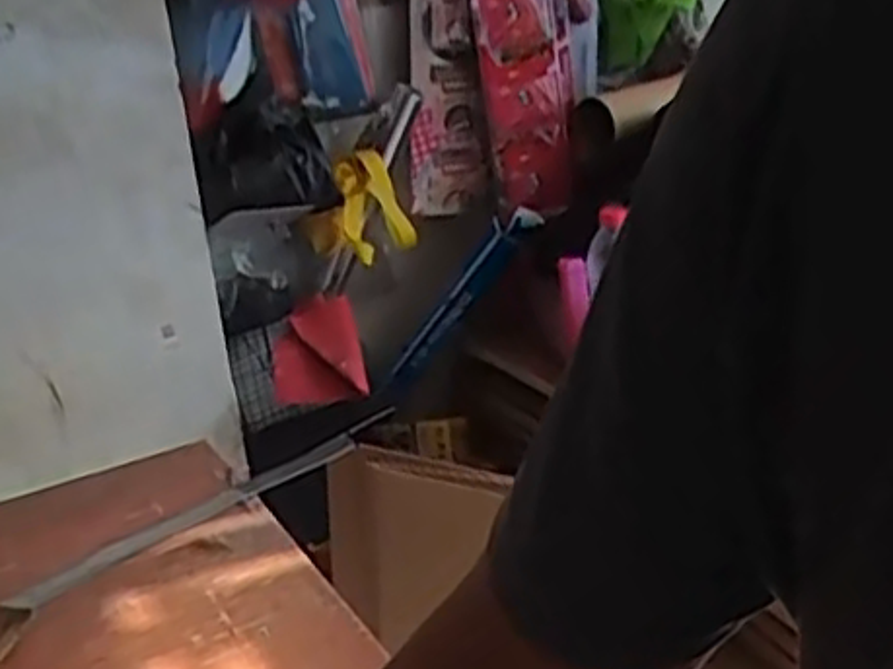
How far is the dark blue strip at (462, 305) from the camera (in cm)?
145.7
